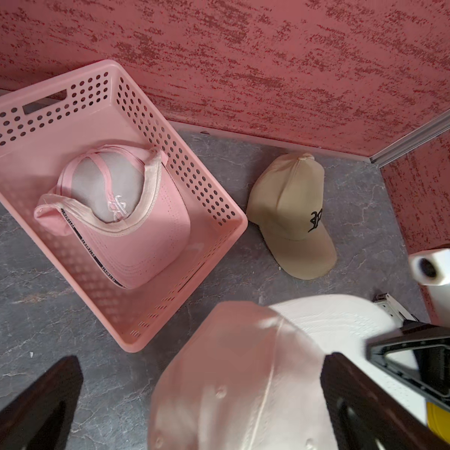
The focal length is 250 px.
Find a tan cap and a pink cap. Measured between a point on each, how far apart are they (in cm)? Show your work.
Tan cap: pixel (293, 210), depth ≈ 47.9 cm
Pink cap: pixel (140, 234), depth ≈ 40.2 cm
Offset in the image plane ≈ 27.3 cm
Depth offset = 47.9 − 40.2 = 7.7 cm
Distance = √(offset in the image plane² + depth offset²) = √(27.3² + 7.7²) = 28.4 cm
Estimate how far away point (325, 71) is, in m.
0.48
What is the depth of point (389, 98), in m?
0.57
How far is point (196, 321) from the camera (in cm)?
41.6
